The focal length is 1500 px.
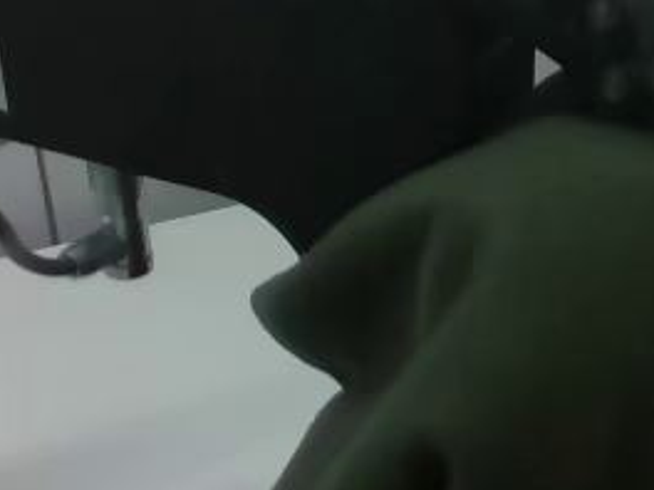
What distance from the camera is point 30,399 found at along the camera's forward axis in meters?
0.590

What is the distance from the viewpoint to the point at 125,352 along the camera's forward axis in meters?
0.628

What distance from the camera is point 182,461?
523 millimetres

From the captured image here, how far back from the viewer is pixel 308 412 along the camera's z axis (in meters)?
0.548

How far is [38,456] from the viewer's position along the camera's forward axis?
0.542m

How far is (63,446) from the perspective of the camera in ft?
1.794

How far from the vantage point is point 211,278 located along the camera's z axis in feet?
2.314

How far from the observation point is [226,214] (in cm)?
79.9
